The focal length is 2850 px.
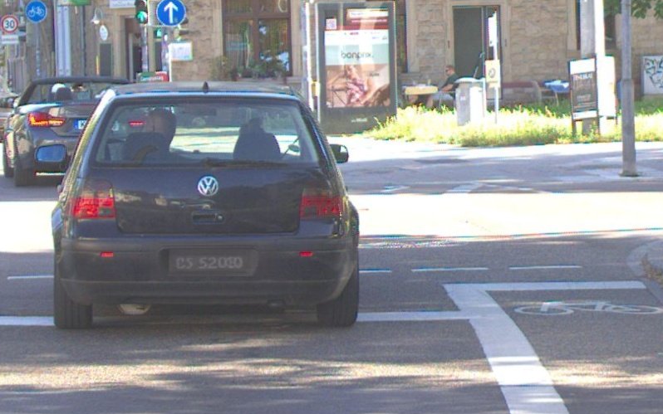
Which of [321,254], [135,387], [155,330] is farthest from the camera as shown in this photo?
[155,330]

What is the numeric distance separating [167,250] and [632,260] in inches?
255

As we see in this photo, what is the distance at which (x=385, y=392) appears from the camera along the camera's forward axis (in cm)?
1303

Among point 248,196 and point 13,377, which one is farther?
point 248,196

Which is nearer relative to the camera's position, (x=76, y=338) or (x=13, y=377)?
(x=13, y=377)

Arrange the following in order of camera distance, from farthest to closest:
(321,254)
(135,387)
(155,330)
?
(155,330) > (321,254) > (135,387)

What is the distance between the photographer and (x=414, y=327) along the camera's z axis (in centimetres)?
1598

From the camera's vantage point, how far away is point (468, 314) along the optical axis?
16776 mm

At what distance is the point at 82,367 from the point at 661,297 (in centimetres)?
500

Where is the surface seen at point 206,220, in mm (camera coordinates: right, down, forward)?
(-655, 71, 14901)

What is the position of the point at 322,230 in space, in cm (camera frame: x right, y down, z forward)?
(-5, 12, 1508)

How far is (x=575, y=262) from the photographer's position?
2029 cm

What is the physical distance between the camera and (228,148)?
15.0m

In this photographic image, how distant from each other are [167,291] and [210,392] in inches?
81.2

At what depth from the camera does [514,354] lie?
47.8ft

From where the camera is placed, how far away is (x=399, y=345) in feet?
49.3

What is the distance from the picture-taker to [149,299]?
14991mm

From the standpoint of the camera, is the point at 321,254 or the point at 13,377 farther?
the point at 321,254

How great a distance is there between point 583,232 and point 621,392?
1046 centimetres

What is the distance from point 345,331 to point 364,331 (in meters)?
0.11

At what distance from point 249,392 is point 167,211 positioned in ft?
7.48

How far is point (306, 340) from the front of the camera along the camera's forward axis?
50.3 ft

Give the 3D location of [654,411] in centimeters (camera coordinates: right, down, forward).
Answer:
(140, 88, 1233)
